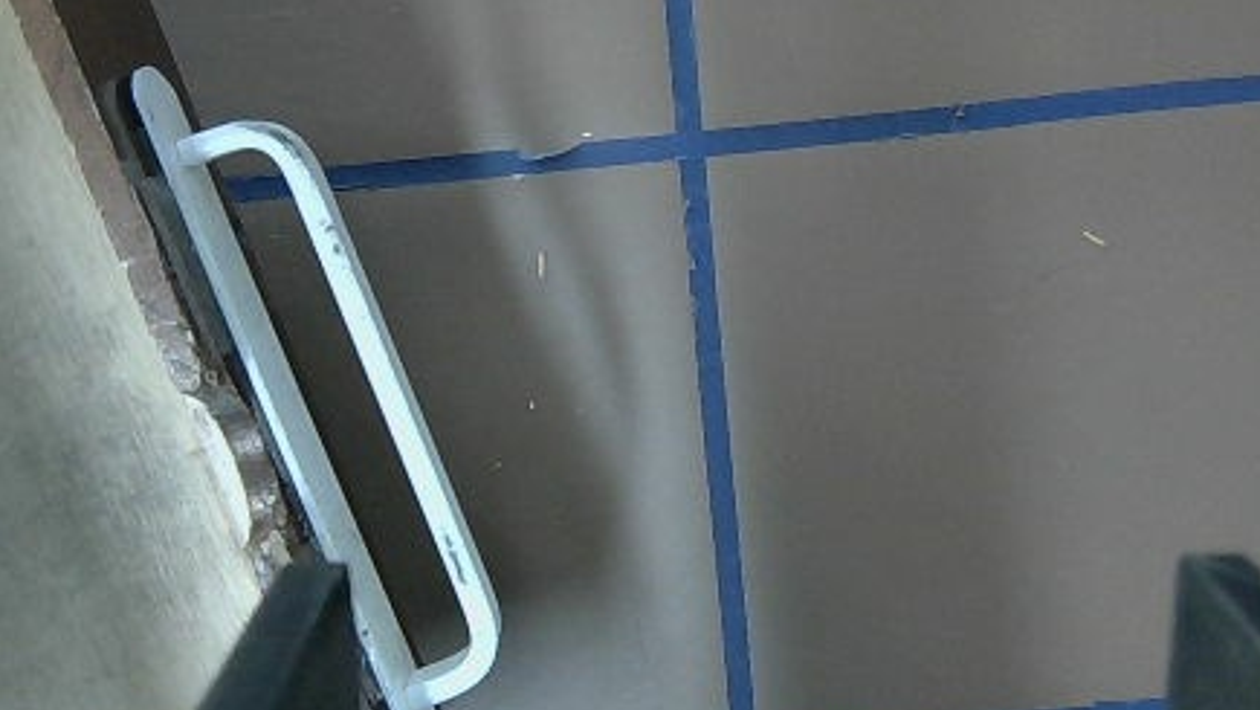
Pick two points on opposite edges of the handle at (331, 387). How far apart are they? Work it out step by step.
Actual span ≈ 16.0 cm
Edge pixels: (225, 126), (455, 693)
Span in the image = √((455 − 225)² + (693 − 126)²) = 612 px
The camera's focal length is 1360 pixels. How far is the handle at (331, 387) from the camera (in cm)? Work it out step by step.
Depth = focal length × actual span / span in the image = 1360 × 16.0 / 612 = 35.6 cm
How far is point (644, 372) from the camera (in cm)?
50.7
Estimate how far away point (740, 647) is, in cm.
52.0
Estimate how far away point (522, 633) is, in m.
0.520
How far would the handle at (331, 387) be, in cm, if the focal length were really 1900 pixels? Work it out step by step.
Depth = focal length × actual span / span in the image = 1900 × 16.0 / 612 = 49.7 cm
